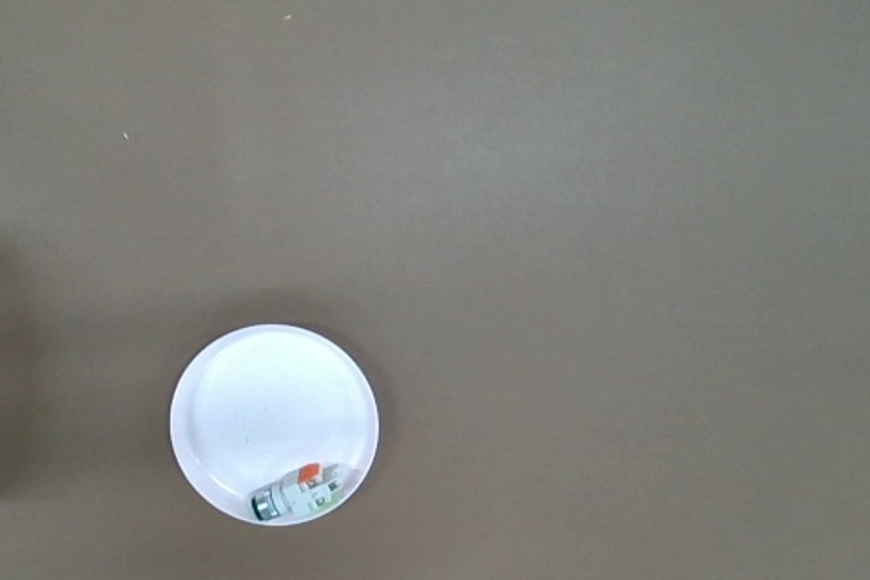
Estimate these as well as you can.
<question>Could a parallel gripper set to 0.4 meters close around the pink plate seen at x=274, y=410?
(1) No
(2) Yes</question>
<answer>2</answer>
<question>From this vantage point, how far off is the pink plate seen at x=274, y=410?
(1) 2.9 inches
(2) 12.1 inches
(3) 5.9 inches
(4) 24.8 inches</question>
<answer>4</answer>
